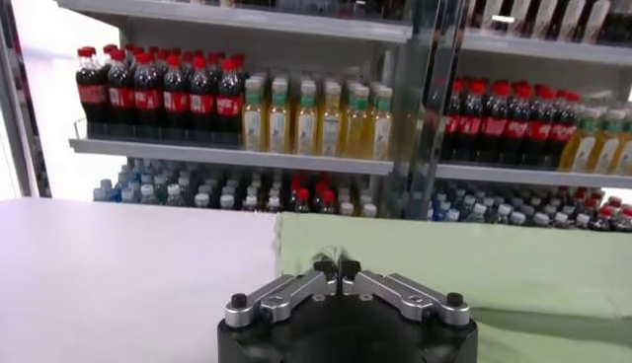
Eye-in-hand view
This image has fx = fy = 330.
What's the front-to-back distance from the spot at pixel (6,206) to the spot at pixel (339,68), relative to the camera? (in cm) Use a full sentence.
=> The difference in camera distance, the spot at pixel (339,68) minus the spot at pixel (6,206), is 80.4 centimetres.
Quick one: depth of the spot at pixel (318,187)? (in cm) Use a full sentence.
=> The z-distance from the camera to the spot at pixel (318,187) is 101.2 centimetres.
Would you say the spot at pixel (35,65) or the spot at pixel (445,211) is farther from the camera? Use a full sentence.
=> As for the spot at pixel (35,65) and the spot at pixel (445,211), the farther away is the spot at pixel (35,65).
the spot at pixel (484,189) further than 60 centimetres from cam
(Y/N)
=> Y.
